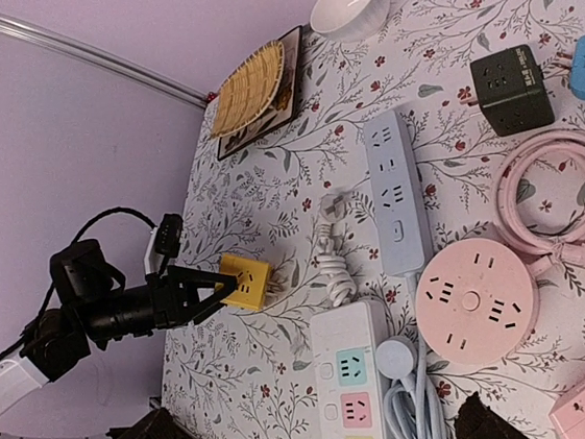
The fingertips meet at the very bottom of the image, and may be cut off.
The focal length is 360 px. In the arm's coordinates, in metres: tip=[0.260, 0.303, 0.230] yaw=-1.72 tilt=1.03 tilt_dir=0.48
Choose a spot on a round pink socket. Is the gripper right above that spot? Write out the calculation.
Round pink socket: at (479, 299)
Where the gripper would land: (511, 372)
Error right in the picture ≈ -0.013 m
Error up in the picture ≈ 0.059 m
Picture right, in the arm's axes = (cos(yaw), sin(yaw)) = (cos(-1.72), sin(-1.72)) = (-0.149, -0.989)
Picture up, in the arm's axes = (-sin(yaw), cos(yaw)) = (0.989, -0.149)
Move = error right · picture right + error up · picture up = -0.013 · (-0.149, -0.989) + 0.059 · (0.989, -0.149) = (0.060, 0.004) m
Target = tip + move = (0.260, 0.303) + (0.060, 0.004) = (0.320, 0.307) m
Length of the move = √(0.060² + 0.004²) = 0.060 m
Lined up (within 0.02 m)? 0.060 ≥ 0.02, so no
